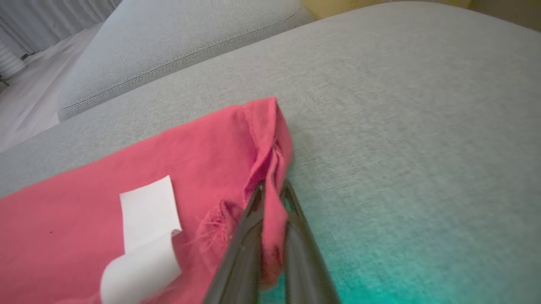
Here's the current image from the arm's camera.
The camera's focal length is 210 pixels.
Can you tell how far the garment seen at [203, 139] is from the camera, in cm?
=> roughly 11.5 centimeters
Range to the curled white label seen at [147, 211], in cm?
=> roughly 10.3 centimeters
Is pixel [184, 196] nearer than 4.2 centimeters to the camera or not?
=> nope
Pixel [434, 55] — depth, in cm?
=> roughly 15.6 centimeters
